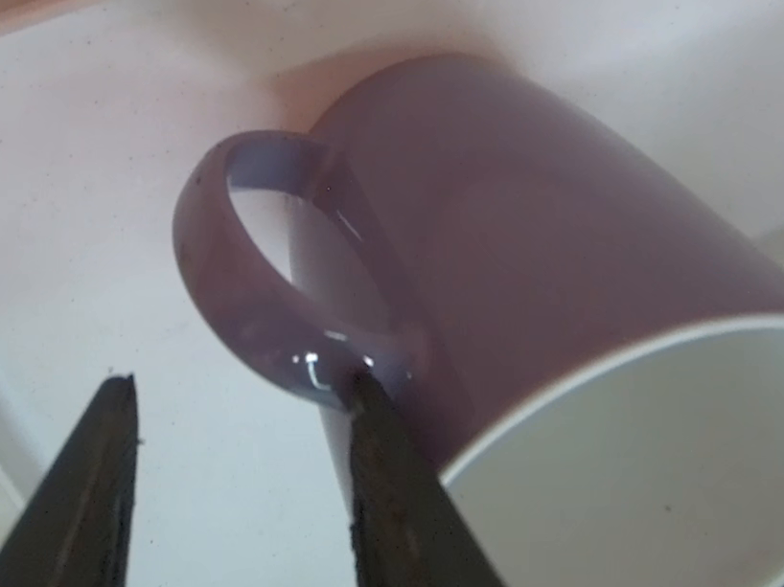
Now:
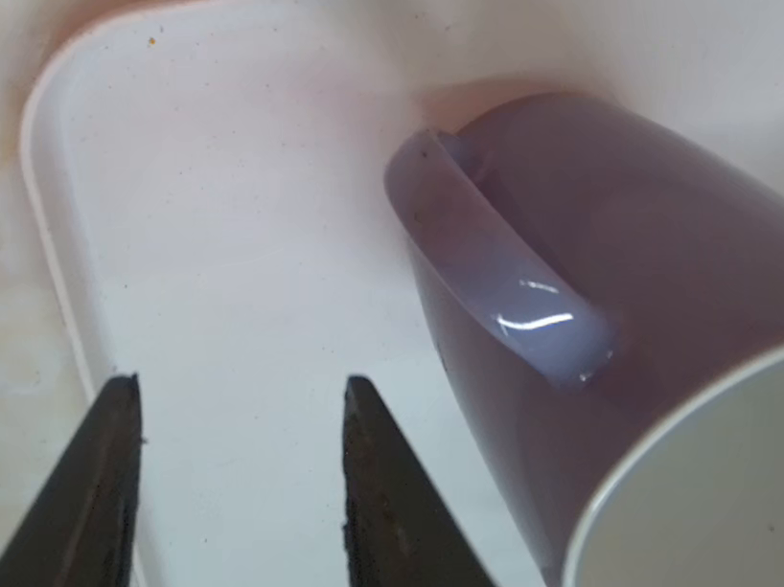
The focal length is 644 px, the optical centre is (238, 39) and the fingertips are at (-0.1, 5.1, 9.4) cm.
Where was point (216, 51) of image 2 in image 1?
[27, 75]
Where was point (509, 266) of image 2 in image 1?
[265, 310]
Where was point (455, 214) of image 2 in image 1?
[219, 255]
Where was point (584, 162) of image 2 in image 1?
[428, 147]
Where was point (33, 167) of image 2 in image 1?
out of view
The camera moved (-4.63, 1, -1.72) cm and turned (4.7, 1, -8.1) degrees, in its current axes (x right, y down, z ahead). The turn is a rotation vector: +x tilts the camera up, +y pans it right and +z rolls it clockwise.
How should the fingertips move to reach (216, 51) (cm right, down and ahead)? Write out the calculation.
Same point in image 1: (27, 75)
Lens distortion: small
With the camera's turn undone = (27, 75) rotated by (-4.7, -1, 8.1) degrees = (6, 97)
Disparity in x = 6 - 216 = -210 px
Pixels from centre = 6 - 238 = -232 px
Depth = (focal length * move right - pixels from centre * move ahead) / disparity = (644 * (-4.63) - (-232) * (-1.72)) / (-210) = (-2981.72 - 399.04) / (-210) = -3380.76 / (-210) = 16.1 cm
Right of the camera = (x - centre x) * depth / focal length = (216 - 238) * 16.1 / 644 = -0.6 cm
Down from the camera = (y - centre y) * depth / focal length = (51 - 39) * 16.1 / 644 = 0.3 cm
Offset = (right, down, depth) - fingertips = (-0.6, 0.3, 16.1) - (-0.1, 5.1, 9.4) = (-0.5, -4.8, 6.7) cm
Would closing now pinch that exact spot? no
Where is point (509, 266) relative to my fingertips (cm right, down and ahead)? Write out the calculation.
Same point in image 1: (265, 310)
Lens distortion: small
With the camera's turn undone = (265, 310) rotated by (-4.7, -1, 8.1) degrees = (211, 375)
Disparity in x = 211 - 509 = -298 px
Pixels from centre = 211 - 238 = -27 px
Depth = (focal length * move right - pixels from centre * move ahead) / disparity = (644 * (-4.63) - (-27) * (-1.72)) / (-298) = (-2981.72 - 46.44) / (-298) = -3028.16 / (-298) = 10.2 cm
Right of the camera: about 4.3 cm
Down from the camera: about 3.4 cm
Offset = (right, down, depth) - fingertips = (4.3, 3.4, 10.2) - (-0.1, 5.1, 9.4) = (4.4, -1.7, 0.8) cm
Would closing now pinch that exact spot? maybe
